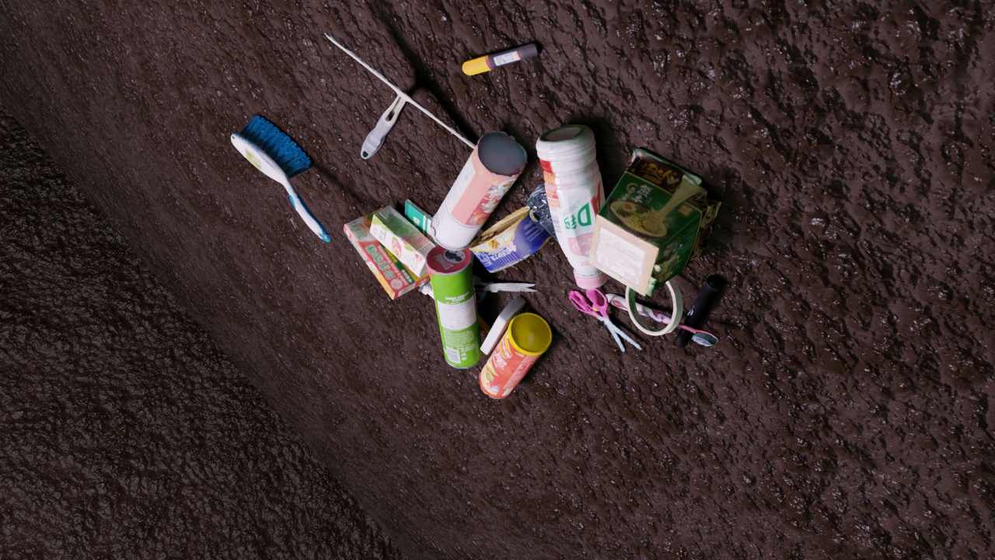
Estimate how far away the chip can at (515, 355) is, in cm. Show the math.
Edge pixels: (541, 316), (488, 395)
Actual span parallel to the image plane ≈ 16.0 cm
Span in the image = √((541 - 488)² + (395 - 316)²) = 95 px
Focal length ≈ 710 px
Distance = focal length · actual span / span in the image = 710 · 16.0 / 95 = 119.6 cm
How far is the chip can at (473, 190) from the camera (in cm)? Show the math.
Edge pixels: (512, 136), (445, 248)
Actual span parallel to the image plane ≈ 18.1 cm
Span in the image = √((512 - 445)² + (248 - 136)²) = 131 px
Distance = focal length · actual span / span in the image = 710 · 18.1 / 131 = 98.1 cm
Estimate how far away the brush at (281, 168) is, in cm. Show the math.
Edge pixels: (233, 134), (331, 240)
Actual span parallel to the image plane ≈ 26.2 cm
Span in the image = √((331 - 233)² + (240 - 134)²) = 144 px
Distance = focal length · actual span / span in the image = 710 · 26.2 / 144 = 129.2 cm
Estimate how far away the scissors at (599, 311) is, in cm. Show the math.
Edge pixels: (577, 290), (640, 350)
Actual span parallel to the image plane ≈ 12.3 cm
Span in the image = √((640 - 577)² + (350 - 290)²) = 87 px
Distance = focal length · actual span / span in the image = 710 · 12.3 / 87 = 100.4 cm
